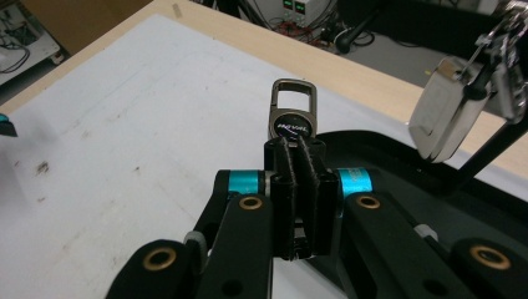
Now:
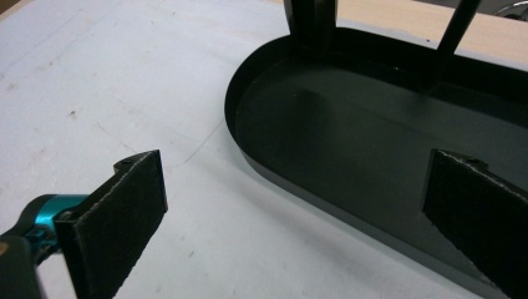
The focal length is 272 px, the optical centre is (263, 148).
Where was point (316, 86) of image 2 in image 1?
hidden
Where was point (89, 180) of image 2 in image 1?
[151, 235]
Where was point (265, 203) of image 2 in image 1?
[299, 283]
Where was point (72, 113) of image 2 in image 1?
[137, 169]
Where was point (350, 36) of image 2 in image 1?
[382, 139]
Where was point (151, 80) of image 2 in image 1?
[205, 147]
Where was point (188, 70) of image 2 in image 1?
[237, 142]
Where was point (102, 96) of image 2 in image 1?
[163, 156]
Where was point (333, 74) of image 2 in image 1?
[363, 166]
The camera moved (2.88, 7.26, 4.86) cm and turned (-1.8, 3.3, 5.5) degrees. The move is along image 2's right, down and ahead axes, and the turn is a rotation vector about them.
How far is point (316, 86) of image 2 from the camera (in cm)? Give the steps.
Same point in image 1: hidden, so can't triangulate
Depth ~ 25.8 cm
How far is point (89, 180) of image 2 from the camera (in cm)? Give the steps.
Same point in image 1: (151, 235)
Lens distortion: small
Corrected for the turn = (151, 235) rotated by (1.8, -3.3, -5.5) degrees = (142, 239)
Shift in y = 239 - 180 = 59 px
Pixels from centre = 239 - 148 = 91 px
Depth = (focal length * move down - pixels from centre * move ahead) / shift = (272 * 7.26 - 91 * 4.86) / 59 = (1974.72 - 442.26) / 59 = 1532.46 / 59 = 26.0 cm
